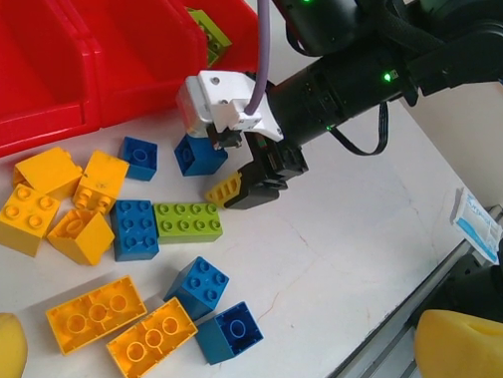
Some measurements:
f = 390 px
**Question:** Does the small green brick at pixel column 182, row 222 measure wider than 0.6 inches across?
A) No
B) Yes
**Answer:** B

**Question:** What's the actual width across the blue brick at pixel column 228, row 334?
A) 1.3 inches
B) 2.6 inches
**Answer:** A

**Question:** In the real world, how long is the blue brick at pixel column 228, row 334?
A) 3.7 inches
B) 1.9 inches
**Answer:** B

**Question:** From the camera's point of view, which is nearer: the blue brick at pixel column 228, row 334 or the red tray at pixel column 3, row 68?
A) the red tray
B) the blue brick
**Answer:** B

